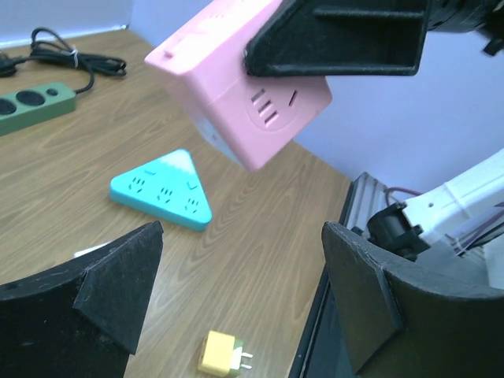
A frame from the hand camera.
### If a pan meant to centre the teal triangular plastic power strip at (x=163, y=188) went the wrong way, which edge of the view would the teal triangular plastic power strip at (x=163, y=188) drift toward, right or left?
Left

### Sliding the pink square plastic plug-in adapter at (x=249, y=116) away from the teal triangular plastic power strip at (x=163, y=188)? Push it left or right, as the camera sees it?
Right

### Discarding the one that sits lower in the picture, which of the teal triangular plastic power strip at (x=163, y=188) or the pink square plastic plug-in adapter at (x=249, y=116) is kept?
The pink square plastic plug-in adapter

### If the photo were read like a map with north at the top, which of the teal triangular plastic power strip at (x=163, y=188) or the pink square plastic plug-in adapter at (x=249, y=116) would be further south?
The teal triangular plastic power strip

